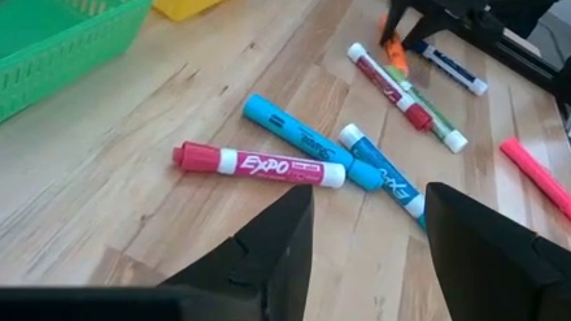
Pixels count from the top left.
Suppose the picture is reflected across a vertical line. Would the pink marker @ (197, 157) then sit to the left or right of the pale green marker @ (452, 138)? Right
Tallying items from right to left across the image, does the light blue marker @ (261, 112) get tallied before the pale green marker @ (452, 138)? No
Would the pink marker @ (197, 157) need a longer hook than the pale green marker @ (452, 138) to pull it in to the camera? No
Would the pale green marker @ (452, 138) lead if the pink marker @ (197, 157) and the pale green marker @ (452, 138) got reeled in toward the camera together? No
